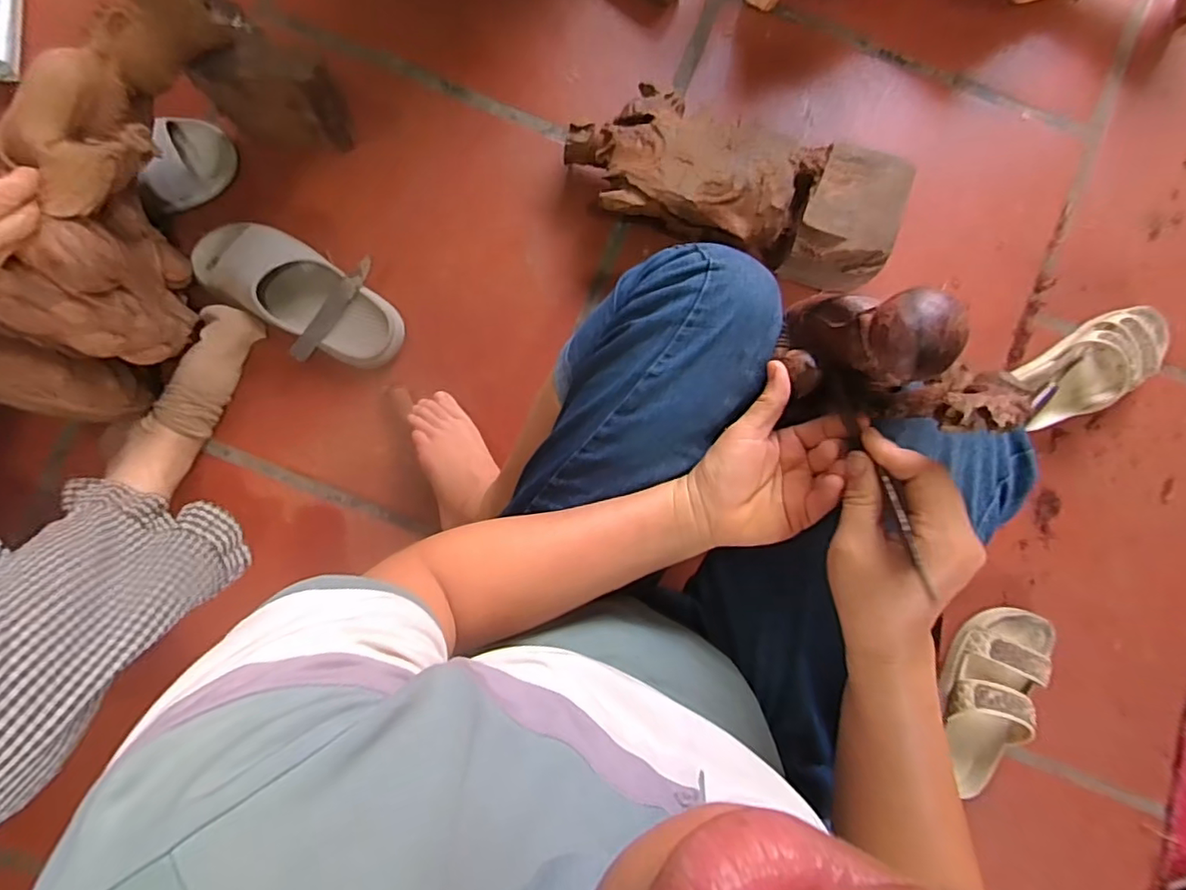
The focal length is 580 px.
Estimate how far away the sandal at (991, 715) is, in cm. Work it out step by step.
Opposite edges: (1013, 607), (964, 799)
Physical size ≈ 22.6 cm
Apparent size = √((1013 − 964)² + (799 − 607)²) = 198 px
Depth = focal length × physical size / apparent size = 580 × 22.6 / 198 = 66.2 cm
